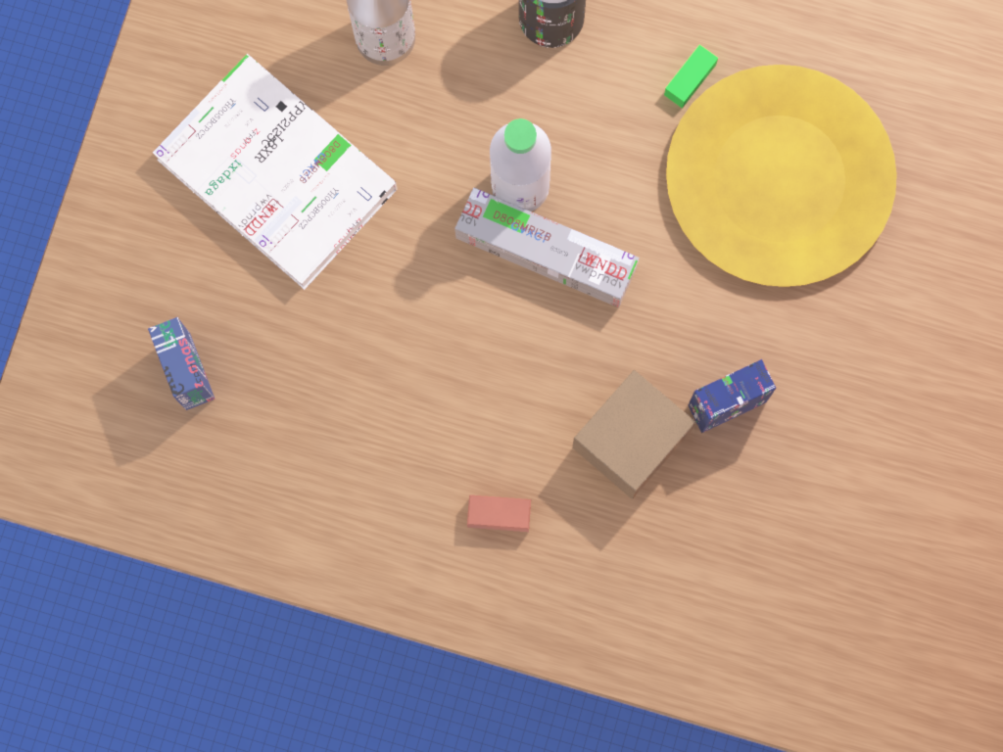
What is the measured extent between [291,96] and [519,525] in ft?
1.60

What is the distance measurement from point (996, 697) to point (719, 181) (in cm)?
57.1

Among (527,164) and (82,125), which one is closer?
(527,164)

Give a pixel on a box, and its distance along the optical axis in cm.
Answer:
(181,363), 197.5 cm

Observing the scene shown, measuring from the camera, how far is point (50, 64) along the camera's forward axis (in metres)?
2.78

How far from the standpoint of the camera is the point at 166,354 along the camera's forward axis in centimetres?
197.7

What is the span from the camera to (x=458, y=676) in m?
2.63

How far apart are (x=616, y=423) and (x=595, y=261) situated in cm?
16.7

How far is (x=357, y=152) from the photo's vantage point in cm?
206.5

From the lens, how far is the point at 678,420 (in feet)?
6.48

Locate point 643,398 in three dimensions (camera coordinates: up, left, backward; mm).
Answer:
(-21, -135, -1978)

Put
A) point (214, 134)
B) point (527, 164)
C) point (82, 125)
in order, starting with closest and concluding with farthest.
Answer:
1. point (527, 164)
2. point (214, 134)
3. point (82, 125)

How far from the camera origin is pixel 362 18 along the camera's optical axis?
1.98m

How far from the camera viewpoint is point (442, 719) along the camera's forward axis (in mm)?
2620

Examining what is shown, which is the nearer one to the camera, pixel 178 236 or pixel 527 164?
pixel 527 164

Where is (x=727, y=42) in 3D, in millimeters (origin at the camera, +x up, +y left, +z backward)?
(339, -229, -2110)

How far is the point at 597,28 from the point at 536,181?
8.85 inches

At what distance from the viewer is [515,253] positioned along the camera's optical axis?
6.663ft
